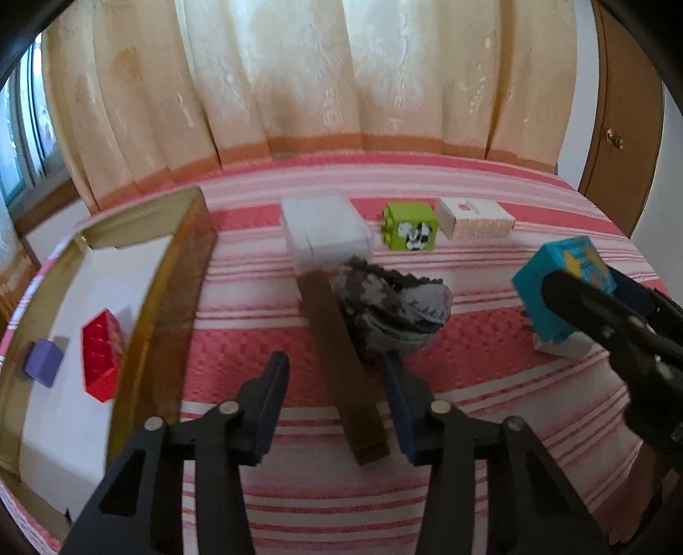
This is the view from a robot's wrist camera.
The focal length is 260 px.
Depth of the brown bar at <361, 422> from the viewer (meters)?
It's 0.099 meters away.

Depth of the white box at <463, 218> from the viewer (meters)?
It's 0.207 meters away.

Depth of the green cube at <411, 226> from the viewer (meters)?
It's 0.195 meters away.

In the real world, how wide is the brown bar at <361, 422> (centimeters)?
About 1.6 centimeters.

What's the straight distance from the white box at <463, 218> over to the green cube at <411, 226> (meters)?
It comes to 0.058 meters.

